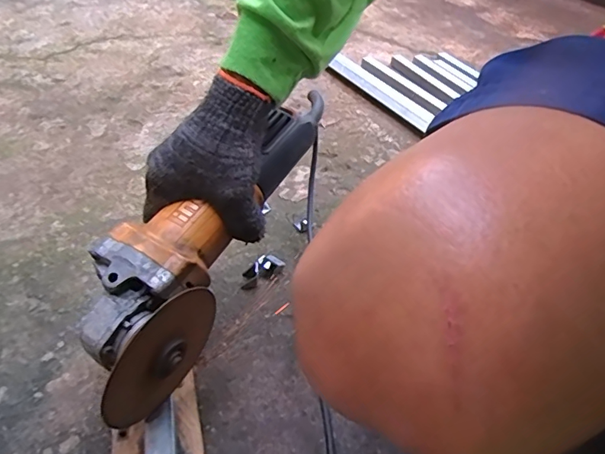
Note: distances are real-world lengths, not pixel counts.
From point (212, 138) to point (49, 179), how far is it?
367mm

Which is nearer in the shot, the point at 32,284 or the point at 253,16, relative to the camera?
the point at 253,16

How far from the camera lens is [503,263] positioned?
117 millimetres

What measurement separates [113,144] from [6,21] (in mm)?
542

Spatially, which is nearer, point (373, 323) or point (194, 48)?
point (373, 323)

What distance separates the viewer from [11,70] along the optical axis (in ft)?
2.751

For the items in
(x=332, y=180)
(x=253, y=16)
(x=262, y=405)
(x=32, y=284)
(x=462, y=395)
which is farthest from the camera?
(x=332, y=180)

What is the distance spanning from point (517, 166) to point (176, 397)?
0.334m

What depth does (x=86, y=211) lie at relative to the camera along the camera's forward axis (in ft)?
1.892

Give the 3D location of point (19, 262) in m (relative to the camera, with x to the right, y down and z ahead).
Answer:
(-0.288, 0.037, 0.507)

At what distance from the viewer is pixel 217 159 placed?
0.352 metres

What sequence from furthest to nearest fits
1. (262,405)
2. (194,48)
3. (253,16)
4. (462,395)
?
1. (194,48)
2. (262,405)
3. (253,16)
4. (462,395)

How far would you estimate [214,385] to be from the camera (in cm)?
40.9

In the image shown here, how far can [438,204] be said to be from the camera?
12.8cm

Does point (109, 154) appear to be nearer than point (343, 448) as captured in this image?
No

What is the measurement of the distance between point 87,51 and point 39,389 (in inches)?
28.35

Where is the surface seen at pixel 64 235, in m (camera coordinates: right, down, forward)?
(-0.262, 0.009, 0.543)

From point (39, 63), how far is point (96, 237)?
0.496 metres

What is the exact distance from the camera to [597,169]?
13.7 centimetres

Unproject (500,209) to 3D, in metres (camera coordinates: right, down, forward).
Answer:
(0.054, -0.005, 0.124)

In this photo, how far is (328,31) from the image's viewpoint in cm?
37.7

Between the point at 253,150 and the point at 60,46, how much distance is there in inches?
29.69

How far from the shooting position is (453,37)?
1.137 m
